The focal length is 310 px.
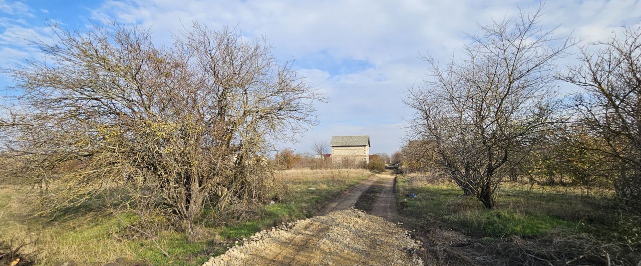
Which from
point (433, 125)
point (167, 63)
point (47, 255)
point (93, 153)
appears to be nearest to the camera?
point (47, 255)

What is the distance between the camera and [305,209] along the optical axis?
449 inches

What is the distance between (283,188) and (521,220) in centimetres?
749

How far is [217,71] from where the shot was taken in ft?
29.7

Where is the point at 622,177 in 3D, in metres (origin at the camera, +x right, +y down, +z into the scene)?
(5.90, 0.86, 6.00)

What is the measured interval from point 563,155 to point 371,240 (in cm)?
521

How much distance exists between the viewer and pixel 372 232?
817 centimetres

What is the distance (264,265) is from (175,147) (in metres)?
3.69

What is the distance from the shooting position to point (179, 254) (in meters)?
6.41

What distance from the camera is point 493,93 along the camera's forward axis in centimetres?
1005

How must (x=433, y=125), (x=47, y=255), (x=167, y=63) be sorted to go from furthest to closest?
(x=433, y=125) > (x=167, y=63) > (x=47, y=255)

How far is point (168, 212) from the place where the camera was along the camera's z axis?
323 inches

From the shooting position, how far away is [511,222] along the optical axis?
798cm

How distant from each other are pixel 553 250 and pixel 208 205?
901 cm

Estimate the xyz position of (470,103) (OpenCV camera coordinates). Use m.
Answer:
(5.26, -1.04, 10.76)

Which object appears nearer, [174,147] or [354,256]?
[354,256]

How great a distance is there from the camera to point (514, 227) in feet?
24.9

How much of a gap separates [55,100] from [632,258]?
11.6m

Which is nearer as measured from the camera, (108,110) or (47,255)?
(47,255)

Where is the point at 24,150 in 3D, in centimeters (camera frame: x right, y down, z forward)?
(-664, 39, 688)

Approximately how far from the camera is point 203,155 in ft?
26.6

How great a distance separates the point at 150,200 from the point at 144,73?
3185mm

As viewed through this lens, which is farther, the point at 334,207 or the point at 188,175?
the point at 334,207
